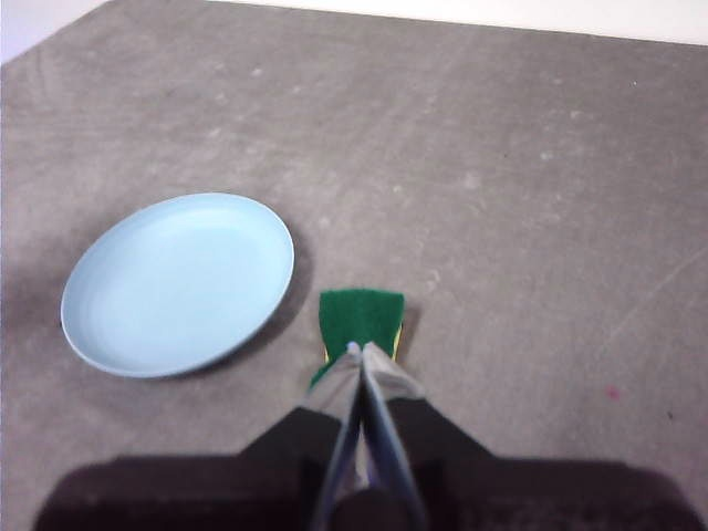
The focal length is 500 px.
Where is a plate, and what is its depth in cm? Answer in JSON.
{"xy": [177, 282], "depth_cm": 45.0}
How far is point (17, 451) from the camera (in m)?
0.366
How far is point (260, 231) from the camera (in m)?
0.473
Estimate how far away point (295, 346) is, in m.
0.404
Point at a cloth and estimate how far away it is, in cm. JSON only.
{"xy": [361, 318], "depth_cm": 37.6}
